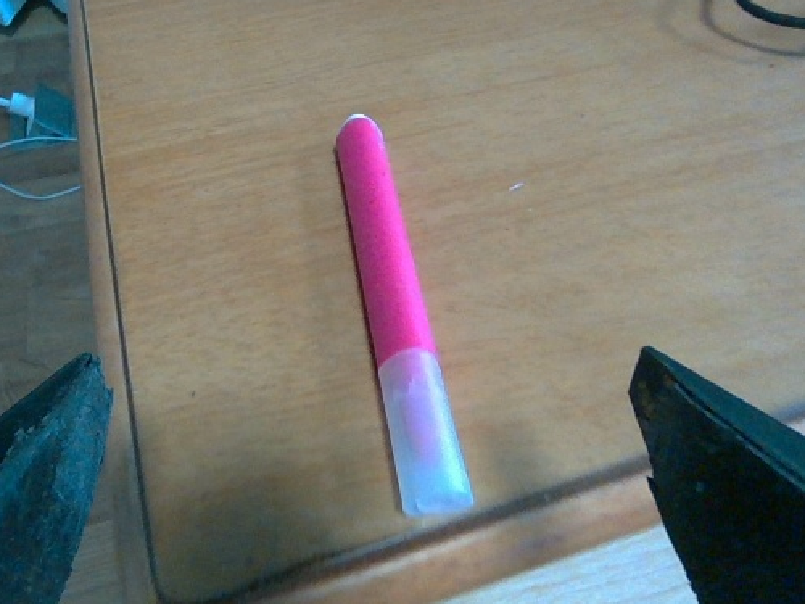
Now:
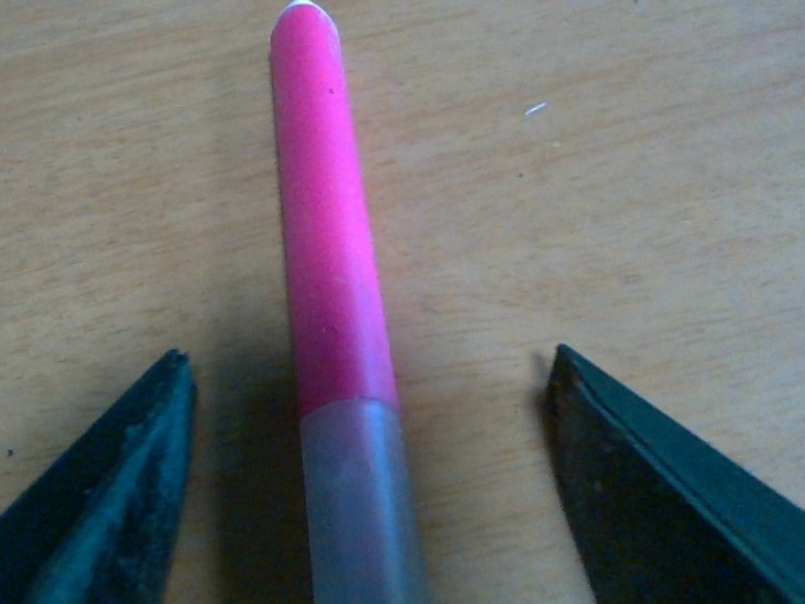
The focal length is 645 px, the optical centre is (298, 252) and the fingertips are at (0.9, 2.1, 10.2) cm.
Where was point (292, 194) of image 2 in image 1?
[362, 238]
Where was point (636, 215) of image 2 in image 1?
[582, 253]
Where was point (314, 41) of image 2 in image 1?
[368, 141]
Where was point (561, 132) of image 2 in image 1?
[532, 202]
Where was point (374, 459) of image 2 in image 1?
[428, 382]
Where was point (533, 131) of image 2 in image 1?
[515, 201]
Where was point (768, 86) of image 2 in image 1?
[669, 173]
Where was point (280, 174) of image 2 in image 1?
[351, 227]
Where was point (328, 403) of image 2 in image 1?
[398, 352]
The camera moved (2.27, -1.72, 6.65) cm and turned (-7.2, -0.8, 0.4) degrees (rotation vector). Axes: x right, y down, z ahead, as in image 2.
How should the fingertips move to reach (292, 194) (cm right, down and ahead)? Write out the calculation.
Same point in image 1: (362, 238)
Lens distortion: small
Without the rotation = (362, 238) rotated by (7.2, 0.8, -0.4) degrees = (371, 156)
Parallax in x = 371 - 292 = 79 px
Pixels from centre = 371 - 298 = 73 px
Depth = (focal length · move right - pixels from centre · move ahead) / parallax = (645 · 2.27 - 73 · 6.65) / 79 = (1464.15 - 485.45) / 79 = 978.7 / 79 = 12.4 cm
Right of the camera = (x - centre x) · depth / focal length = (292 - 298) · 12.4 / 645 = -0.1 cm
Down from the camera = (y - centre y) · depth / focal length = (194 - 252) · 12.4 / 645 = -1.1 cm
From the fingertips = (right, down, depth) - fingertips = (-0.1, -1.1, 12.4) - (0.9, 2.1, 10.2) = (-1.0, -3.2, 2.2) cm
Between the fingers? no
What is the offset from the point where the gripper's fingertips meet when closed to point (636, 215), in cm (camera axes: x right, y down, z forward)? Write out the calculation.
Same point in image 1: (582, 253)
Lens distortion: small
Without the rotation = (582, 253) rotated by (7.2, 0.8, -0.4) degrees = (595, 169)
Parallax in y = 169 - 215 = -46 px
Pixels from centre = 169 - 252 = -83 px
Depth = (focal length · move down - pixels from centre · move ahead) / parallax = (645 · (-1.72) - (-83) · 6.65) / (-46) = (-1109.4 - (-551.95)) / (-46) = -557.45 / (-46) = 12.1 cm
Right of the camera = (x - centre x) · depth / focal length = (636 - 298) · 12.1 / 645 = 6.3 cm
Down from the camera = (y - centre y) · depth / focal length = (215 - 252) · 12.1 / 645 = -0.7 cm
From the fingertips = (right, down, depth) - fingertips = (6.3, -0.7, 12.1) - (0.9, 2.1, 10.2) = (5.4, -2.8, 1.9) cm
Between the fingers? no
